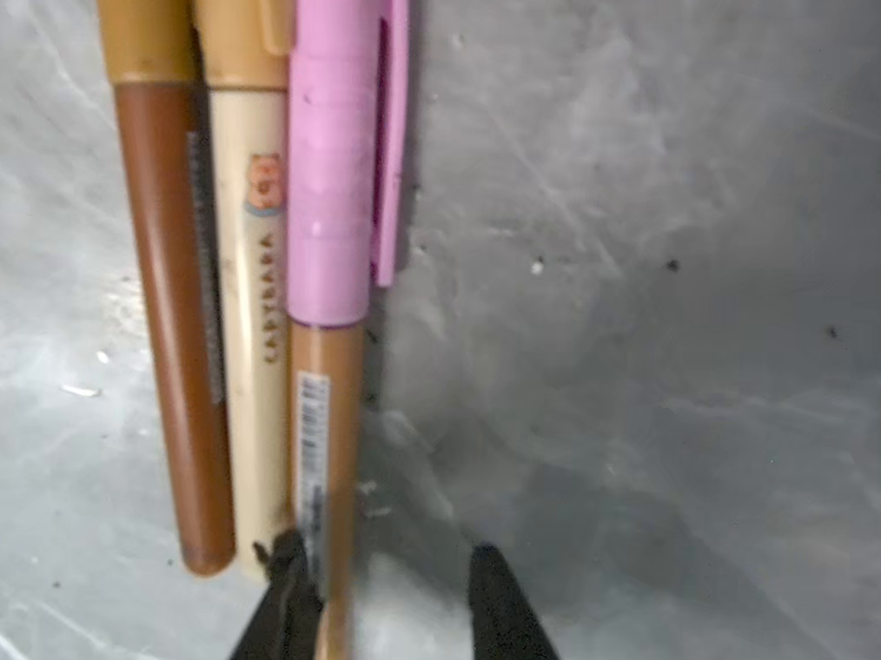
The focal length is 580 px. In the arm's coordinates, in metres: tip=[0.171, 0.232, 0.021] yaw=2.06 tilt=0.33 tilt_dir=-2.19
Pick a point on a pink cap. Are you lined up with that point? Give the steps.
Pink cap: pixel (338, 100)
Going straight down, the gripper lands at: (389, 527)
Gap right in the image: about -0.007 m
Gap up in the image: about 0.072 m
Image right, in the arm's axes = (cos(yaw), sin(yaw)) = (cos(2.06), sin(2.06)) = (-0.470, 0.883)
Image up, in the arm's axes = (-sin(yaw), cos(yaw)) = (-0.883, -0.470)
Move = gap right * image right + gap up * image up = -0.007 * (-0.470, 0.883) + 0.072 * (-0.883, -0.470) = (-0.060, -0.040) m
New position = tip + move = (0.171, 0.232) + (-0.060, -0.040) = (0.111, 0.192) m
Length of the move = sqrt((-0.060)^2 + (-0.040)^2) = 0.072 m
Lined up (within 0.02 m)? 0.072 >= 0.02, so no
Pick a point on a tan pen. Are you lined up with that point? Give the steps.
Tan pen: pixel (329, 418)
Going straight down, the gripper lands at: (389, 527)
Gap right in the image: about -0.010 m
Gap up in the image: about 0.024 m
Image right, in the arm's axes = (cos(yaw), sin(yaw)) = (cos(2.06), sin(2.06)) = (-0.470, 0.883)
Image up, in the arm's axes = (-sin(yaw), cos(yaw)) = (-0.883, -0.470)
Move = gap right * image right + gap up * image up = -0.010 * (-0.470, 0.883) + 0.024 * (-0.883, -0.470) = (-0.016, -0.020) m
New position = tip + move = (0.171, 0.232) + (-0.016, -0.020) = (0.155, 0.212) m
Length of the move = sqrt((-0.016)^2 + (-0.020)^2) = 0.026 m
Lined up (within 0.02 m)? 0.026 >= 0.02, so no
